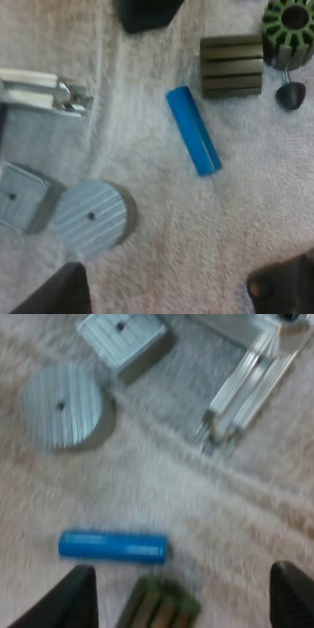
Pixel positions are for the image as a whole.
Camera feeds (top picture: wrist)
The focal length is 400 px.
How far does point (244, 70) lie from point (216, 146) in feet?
0.190

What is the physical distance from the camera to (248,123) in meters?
0.282

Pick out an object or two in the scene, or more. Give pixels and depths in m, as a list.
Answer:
- round ribbed disc [92, 216]: 0.265 m

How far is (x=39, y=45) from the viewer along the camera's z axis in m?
0.323

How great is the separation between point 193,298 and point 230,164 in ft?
0.314

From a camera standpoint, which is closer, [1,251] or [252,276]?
[252,276]

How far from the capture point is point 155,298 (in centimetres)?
27.7

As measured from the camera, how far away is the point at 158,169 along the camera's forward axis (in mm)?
290

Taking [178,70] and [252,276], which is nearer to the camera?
[252,276]

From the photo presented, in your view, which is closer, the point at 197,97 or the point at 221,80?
the point at 221,80

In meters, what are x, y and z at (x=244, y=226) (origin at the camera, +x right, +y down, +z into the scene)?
(0.061, 0.048, 0.272)

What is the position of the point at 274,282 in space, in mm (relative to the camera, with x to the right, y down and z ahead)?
(76, 81, 254)

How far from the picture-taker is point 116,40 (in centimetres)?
31.0

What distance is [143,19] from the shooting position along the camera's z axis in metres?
0.293

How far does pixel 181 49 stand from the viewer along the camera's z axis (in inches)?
11.79

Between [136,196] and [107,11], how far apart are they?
145mm

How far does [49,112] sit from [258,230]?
0.587 ft

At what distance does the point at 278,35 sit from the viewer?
0.248 m
